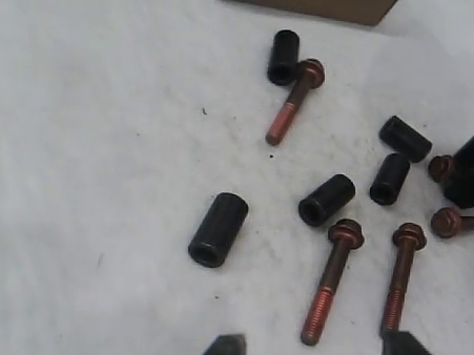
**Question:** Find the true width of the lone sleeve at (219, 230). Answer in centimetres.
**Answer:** 1.6 centimetres.

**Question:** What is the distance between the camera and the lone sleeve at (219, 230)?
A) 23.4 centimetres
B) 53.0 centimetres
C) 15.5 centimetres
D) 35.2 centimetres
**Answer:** A

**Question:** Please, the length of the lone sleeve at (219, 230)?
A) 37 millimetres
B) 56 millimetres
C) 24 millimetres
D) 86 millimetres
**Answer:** A

